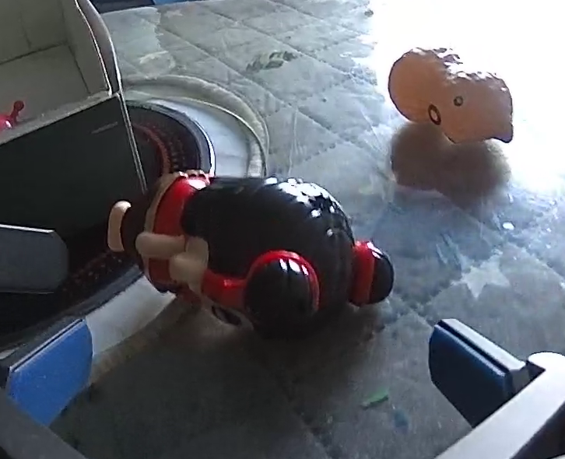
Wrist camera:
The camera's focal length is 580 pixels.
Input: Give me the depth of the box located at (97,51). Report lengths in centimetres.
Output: 25.8 cm.
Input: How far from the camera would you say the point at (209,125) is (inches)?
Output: 13.4 in.
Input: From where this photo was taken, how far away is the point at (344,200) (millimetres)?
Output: 259 mm.
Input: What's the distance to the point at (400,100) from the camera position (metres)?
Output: 0.291 m.
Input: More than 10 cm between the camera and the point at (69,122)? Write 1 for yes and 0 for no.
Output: 1
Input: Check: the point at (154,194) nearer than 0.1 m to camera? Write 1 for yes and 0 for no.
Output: 0
